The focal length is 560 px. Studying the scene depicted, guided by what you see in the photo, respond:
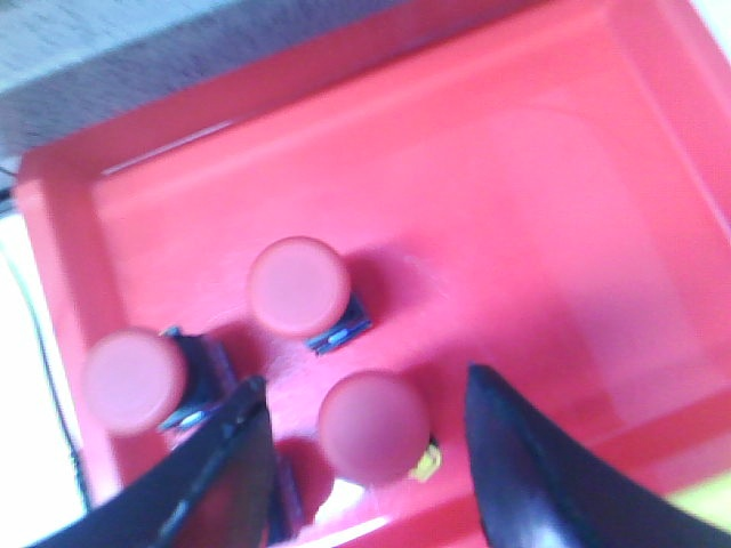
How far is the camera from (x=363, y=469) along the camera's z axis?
18.5 cm

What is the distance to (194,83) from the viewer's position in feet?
0.824

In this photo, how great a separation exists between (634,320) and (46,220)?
279 millimetres

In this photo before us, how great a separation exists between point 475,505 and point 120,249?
0.211 meters

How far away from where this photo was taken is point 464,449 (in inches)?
10.07

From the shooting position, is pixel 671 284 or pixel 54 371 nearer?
pixel 671 284

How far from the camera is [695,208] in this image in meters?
0.270

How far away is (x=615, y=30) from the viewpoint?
0.950 ft

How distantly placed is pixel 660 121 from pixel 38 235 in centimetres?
30.6

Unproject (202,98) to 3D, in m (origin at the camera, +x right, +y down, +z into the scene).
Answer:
(-0.076, -0.078, 0.272)

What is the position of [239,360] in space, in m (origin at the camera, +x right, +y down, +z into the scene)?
(-0.060, 0.048, 0.274)

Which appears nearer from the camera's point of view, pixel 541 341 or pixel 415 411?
pixel 415 411

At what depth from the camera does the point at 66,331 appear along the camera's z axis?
0.256 metres

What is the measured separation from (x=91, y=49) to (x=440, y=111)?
163 mm

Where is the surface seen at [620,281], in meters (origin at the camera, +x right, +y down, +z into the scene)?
(0.121, 0.010, 0.266)

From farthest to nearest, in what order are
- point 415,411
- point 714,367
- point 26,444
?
point 26,444
point 714,367
point 415,411

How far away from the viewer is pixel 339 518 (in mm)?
254

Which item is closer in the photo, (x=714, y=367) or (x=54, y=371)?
(x=714, y=367)

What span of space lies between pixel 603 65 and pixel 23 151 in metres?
0.278

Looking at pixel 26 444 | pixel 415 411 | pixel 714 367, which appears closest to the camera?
pixel 415 411

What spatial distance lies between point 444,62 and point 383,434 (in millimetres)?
199

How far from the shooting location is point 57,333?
25.6cm

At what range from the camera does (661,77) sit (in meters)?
0.275
